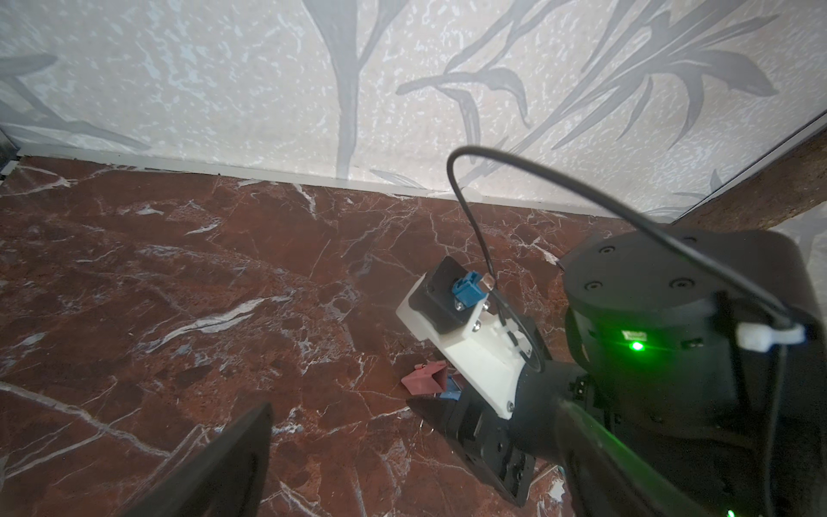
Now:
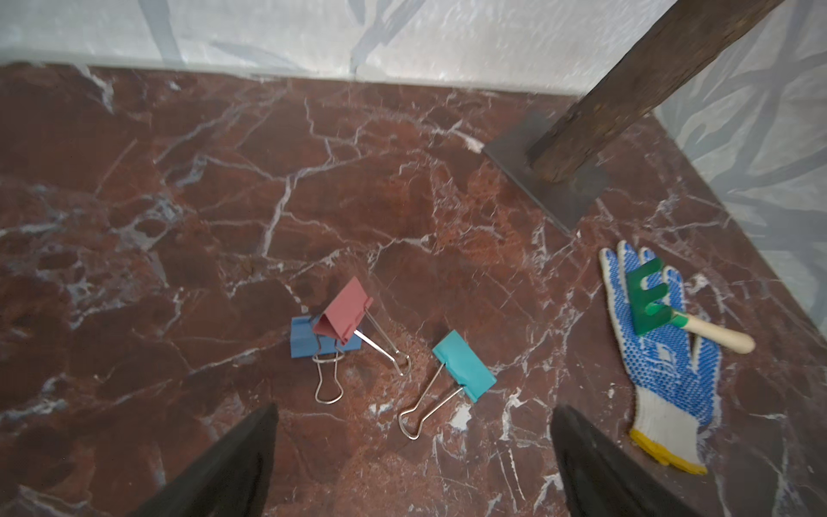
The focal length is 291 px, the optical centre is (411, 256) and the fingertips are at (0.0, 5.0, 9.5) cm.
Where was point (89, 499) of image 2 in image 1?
[319, 501]
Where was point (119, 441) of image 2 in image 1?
[333, 462]
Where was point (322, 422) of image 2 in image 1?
[458, 474]
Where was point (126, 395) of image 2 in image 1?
[335, 428]
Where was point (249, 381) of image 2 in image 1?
[408, 432]
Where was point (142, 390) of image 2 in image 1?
[344, 427]
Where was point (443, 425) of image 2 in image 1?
[543, 494]
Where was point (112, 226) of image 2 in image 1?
[320, 302]
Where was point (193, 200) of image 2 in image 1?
[366, 287]
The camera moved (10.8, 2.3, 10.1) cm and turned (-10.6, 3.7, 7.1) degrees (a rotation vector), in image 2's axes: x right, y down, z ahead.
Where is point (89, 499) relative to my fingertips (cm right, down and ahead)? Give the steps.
Match in image 1: (319, 501)
Lens distortion: small
Corrected for the turn = (319, 501) rotated by (10.6, -3.7, -7.1) degrees = (336, 433)
Disparity in x = 336 - 89 = 247 px
Pixels from centre = 336 - 411 = -75 px
Depth = (focal length * move right - pixels from centre * move ahead) / disparity = (291 * 10.8 - (-75) * 10.1) / 247 = (3142.8 - (-757.5)) / 247 = 3900.3 / 247 = 15.8 cm
Right of the camera ≈ -17.6 cm
Down from the camera ≈ 12.4 cm
Offset = (right, down, depth) - fingertips = (-17.6, 12.4, 15.8) - (0.0, 5.0, 9.5) = (-17.6, 7.4, 6.3) cm
Is that point where the fingertips would close? no
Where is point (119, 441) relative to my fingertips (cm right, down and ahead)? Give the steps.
Match in image 1: (333, 462)
Lens distortion: small
Corrected for the turn = (333, 462) rotated by (10.6, -3.7, -7.1) degrees = (343, 400)
Disparity in x = 343 - 119 = 224 px
Pixels from centre = 343 - 411 = -68 px
Depth = (focal length * move right - pixels from centre * move ahead) / disparity = (291 * 10.8 - (-68) * 10.1) / 224 = (3142.8 - (-686.8)) / 224 = 3829.6 / 224 = 17.1 cm
Right of the camera ≈ -17.2 cm
Down from the camera ≈ 10.2 cm
Offset = (right, down, depth) - fingertips = (-17.2, 10.2, 17.1) - (0.0, 5.0, 9.5) = (-17.2, 5.2, 7.6) cm
Is that point where the fingertips would close? no
